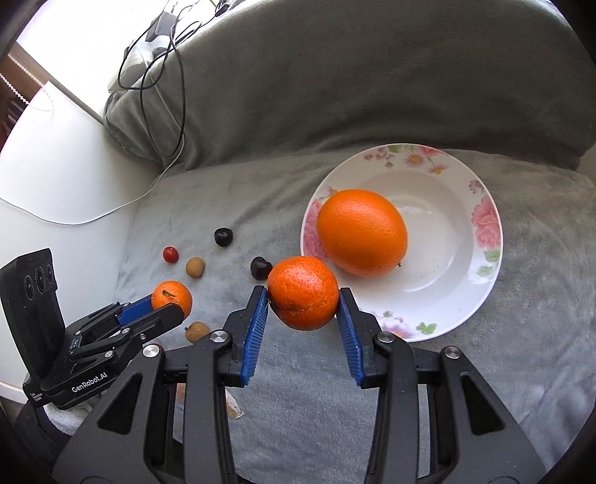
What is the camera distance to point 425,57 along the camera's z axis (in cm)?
13.8

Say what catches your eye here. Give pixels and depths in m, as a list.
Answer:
- white flower-rimmed ceramic plate (485, 268): 0.137 m
- red cherry tomato (170, 254): 0.305 m
- big smooth orange (362, 233): 0.156 m

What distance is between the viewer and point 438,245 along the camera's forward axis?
0.589 feet

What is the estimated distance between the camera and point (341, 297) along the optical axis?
4.30 inches

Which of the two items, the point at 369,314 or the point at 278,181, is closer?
the point at 369,314

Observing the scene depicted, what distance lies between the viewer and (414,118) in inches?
8.23

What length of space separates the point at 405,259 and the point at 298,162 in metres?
0.174

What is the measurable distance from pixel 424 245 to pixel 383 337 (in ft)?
0.458

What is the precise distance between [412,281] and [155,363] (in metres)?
0.191

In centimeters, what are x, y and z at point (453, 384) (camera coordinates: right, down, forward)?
(4.8, 4.6, 4.8)

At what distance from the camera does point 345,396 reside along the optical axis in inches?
6.45

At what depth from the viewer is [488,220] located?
0.478ft

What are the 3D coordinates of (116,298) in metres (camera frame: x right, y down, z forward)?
(-0.389, 0.135, 0.361)

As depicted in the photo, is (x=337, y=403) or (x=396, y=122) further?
(x=396, y=122)

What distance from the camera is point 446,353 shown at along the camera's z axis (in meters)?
0.062

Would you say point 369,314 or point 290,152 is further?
point 290,152

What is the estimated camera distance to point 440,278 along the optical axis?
167 millimetres

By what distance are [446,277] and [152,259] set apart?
0.422m
